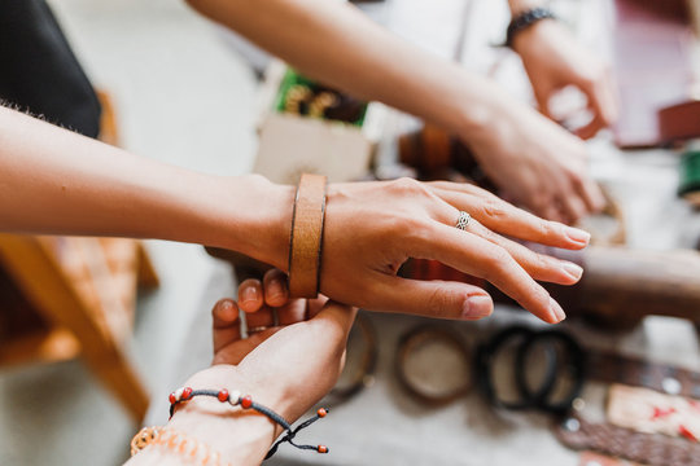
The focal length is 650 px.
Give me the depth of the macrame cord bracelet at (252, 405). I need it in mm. 328 millimeters
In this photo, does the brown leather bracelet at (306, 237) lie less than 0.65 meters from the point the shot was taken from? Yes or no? yes
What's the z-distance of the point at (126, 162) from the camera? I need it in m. 0.348 meters
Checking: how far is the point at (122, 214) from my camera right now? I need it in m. 0.349 meters
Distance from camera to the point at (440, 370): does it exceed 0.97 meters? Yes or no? no
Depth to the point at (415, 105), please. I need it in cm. 46.9 centimeters
